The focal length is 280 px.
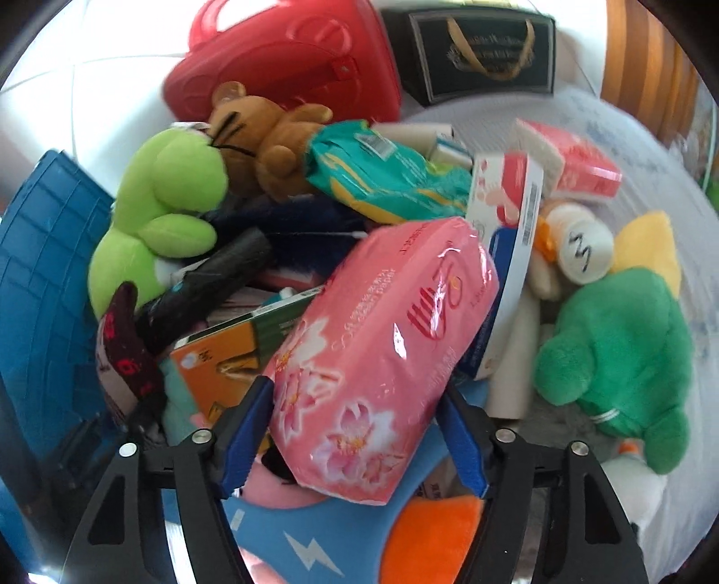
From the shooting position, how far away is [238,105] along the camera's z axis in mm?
211

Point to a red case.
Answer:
[288,59]

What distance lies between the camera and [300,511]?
0.117m

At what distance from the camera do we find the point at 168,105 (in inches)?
9.17

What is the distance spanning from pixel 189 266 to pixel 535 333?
10.83 inches

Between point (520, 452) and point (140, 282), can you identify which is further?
point (140, 282)

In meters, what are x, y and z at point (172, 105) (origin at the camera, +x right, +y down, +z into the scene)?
(-0.241, -0.267, 0.233)

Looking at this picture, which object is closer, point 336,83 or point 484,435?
point 484,435

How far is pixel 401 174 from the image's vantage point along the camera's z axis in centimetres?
20.1

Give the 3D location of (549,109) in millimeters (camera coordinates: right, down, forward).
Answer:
(324, -326, 282)

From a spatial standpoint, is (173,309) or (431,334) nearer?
(431,334)

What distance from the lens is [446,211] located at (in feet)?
0.534

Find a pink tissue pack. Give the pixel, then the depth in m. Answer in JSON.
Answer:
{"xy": [382, 351], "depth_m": 0.087}

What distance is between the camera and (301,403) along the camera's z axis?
0.085m

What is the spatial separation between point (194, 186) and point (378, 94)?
0.789 ft

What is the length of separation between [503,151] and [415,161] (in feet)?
0.534

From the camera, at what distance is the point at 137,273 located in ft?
0.575

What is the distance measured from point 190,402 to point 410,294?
0.162 metres

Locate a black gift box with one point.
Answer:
(477,50)

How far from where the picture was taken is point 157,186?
0.167m

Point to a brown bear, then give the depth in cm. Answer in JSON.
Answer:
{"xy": [265, 135], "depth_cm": 21.6}
